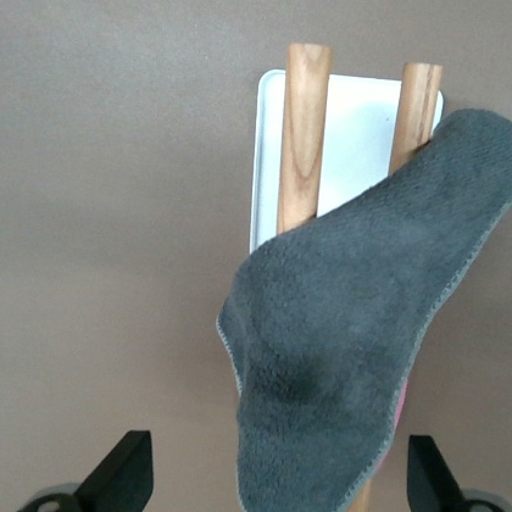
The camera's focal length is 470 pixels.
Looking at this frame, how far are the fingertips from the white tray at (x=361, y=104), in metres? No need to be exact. 0.21 meters
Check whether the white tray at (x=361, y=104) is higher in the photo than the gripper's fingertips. yes
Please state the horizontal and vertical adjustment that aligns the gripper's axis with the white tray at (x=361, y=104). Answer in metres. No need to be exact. right by 0.04 meters; up by 0.16 meters
